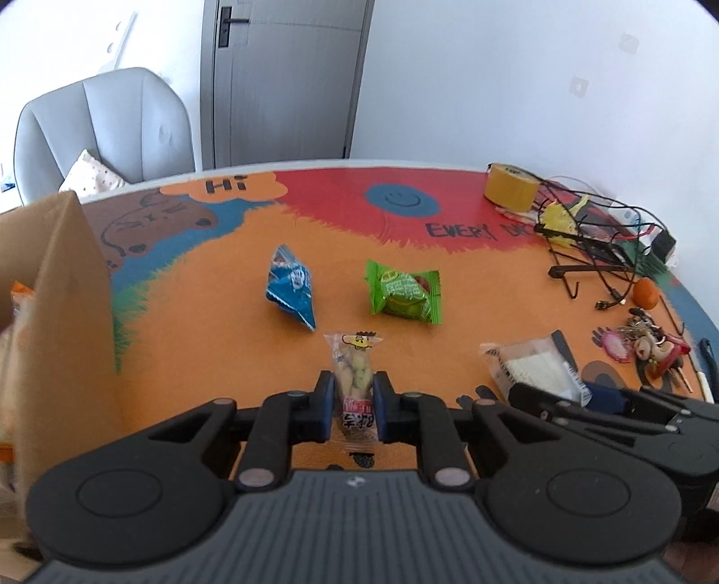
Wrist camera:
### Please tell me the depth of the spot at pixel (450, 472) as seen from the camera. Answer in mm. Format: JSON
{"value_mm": 61}

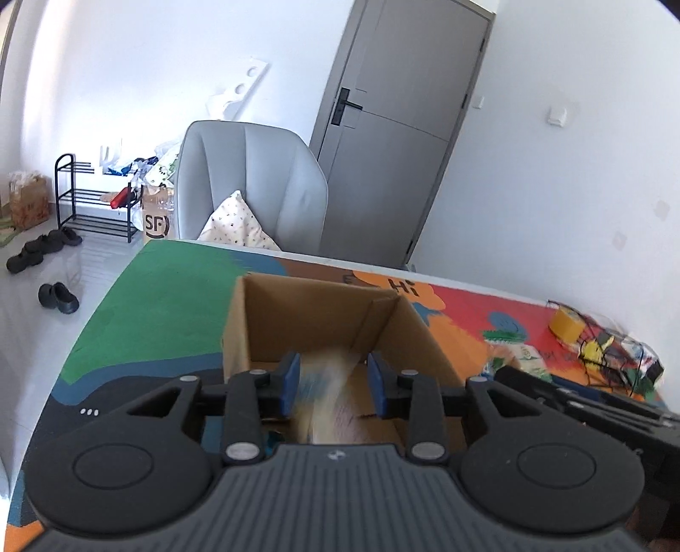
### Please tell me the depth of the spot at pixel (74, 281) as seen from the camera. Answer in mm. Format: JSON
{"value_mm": 1256}

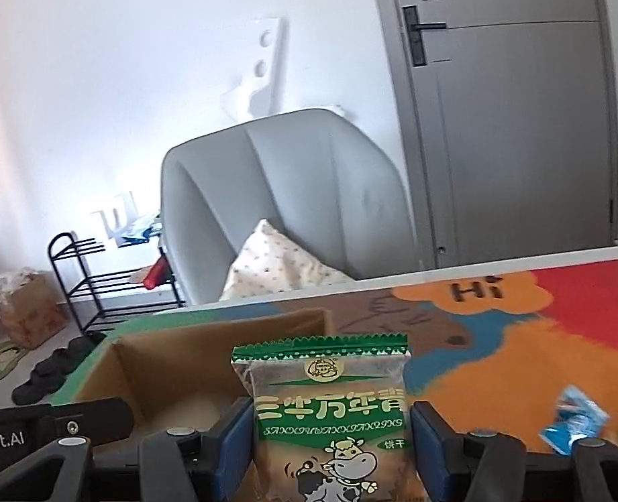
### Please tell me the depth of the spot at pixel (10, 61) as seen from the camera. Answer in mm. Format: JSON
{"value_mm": 1991}

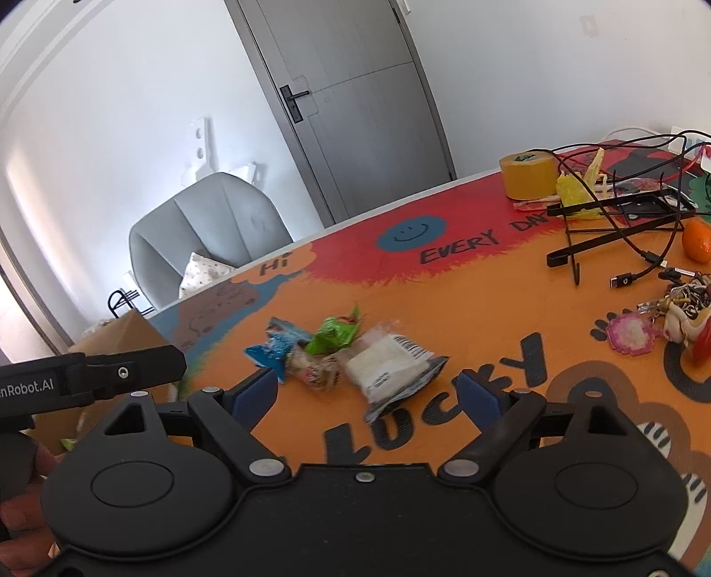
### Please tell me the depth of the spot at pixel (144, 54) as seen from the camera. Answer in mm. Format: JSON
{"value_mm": 1236}

